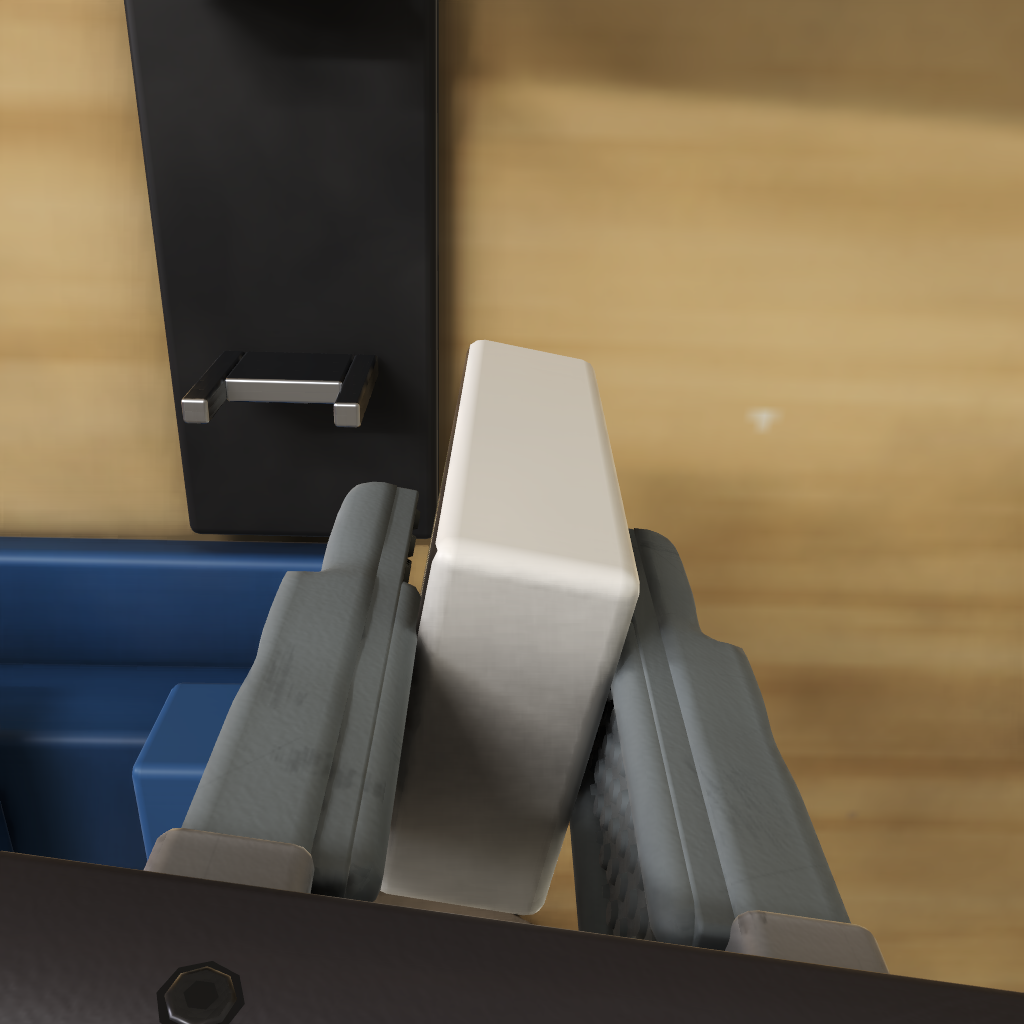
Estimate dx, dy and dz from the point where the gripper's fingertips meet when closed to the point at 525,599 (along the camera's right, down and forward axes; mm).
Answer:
(4, -2, -43)

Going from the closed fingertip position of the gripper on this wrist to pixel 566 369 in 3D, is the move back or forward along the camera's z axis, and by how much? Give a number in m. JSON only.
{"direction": "forward", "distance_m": 0.022}

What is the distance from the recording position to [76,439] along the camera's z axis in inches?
10.84

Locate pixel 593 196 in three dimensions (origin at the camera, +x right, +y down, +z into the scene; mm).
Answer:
(21, -80, 248)

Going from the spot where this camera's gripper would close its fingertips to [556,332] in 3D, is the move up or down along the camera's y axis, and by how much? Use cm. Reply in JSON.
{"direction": "up", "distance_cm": 6.0}

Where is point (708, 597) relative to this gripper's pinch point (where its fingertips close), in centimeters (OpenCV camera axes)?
(6.3, 1.5, 14.8)

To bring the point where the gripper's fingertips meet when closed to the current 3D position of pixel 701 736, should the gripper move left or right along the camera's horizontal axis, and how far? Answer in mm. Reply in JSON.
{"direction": "right", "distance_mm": 22}

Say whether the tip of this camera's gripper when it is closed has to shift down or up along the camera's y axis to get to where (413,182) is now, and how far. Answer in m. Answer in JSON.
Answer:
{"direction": "up", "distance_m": 0.090}

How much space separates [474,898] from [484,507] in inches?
2.11

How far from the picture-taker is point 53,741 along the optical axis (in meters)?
0.260

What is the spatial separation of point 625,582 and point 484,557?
1.6cm

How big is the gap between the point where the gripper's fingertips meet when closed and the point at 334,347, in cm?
12.1

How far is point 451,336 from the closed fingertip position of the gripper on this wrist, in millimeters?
126

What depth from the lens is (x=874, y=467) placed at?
11.11 inches

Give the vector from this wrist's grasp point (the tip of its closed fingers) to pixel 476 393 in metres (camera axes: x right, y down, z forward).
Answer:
(-0.004, -0.030, 0.001)

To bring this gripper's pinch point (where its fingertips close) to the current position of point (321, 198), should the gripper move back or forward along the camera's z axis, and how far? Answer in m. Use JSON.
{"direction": "forward", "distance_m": 0.083}

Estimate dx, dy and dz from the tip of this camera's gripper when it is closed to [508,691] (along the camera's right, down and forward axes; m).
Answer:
(0.002, 0.010, -0.038)

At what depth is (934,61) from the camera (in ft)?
0.773

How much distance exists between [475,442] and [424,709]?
0.038 metres

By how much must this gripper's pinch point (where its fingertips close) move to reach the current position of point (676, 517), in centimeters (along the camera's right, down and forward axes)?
(5.1, -1.0, 13.5)
